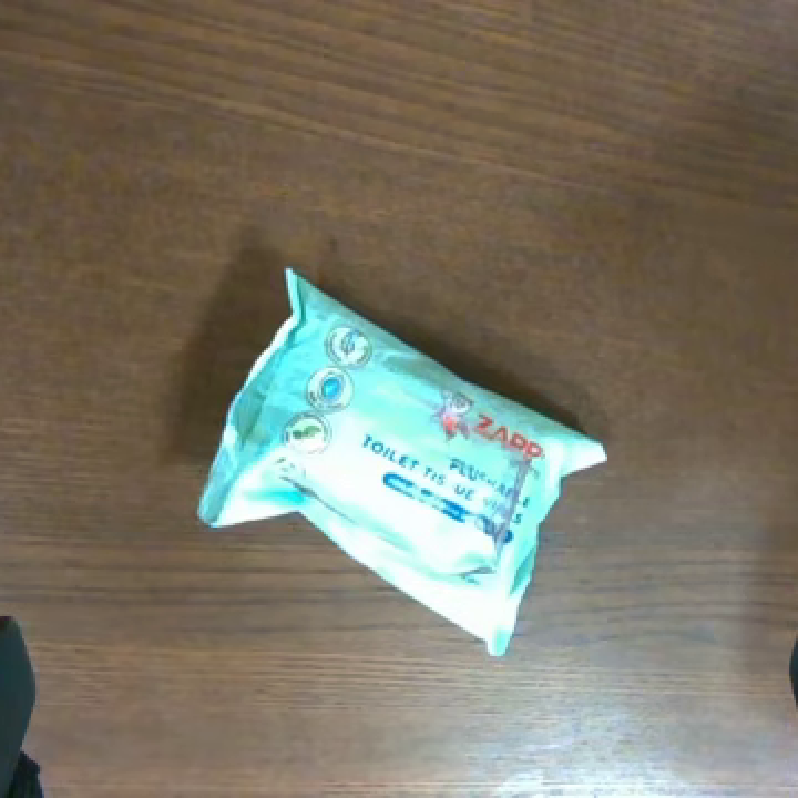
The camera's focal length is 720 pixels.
How far away along the pointing direction is the packet seen at (417, 464) from the gripper fingertips (metres)? Reply in plain English.

The approach-axis offset between the TCP and the packet seen at (417, 464) is 0.120 meters.

side-to-side offset of the packet seen at (417, 464) from fingertips
Answer in metres. Reply in plain English.

Compared with the fingertips, the packet seen at (417, 464) sits off to the side by 0.008 meters right.

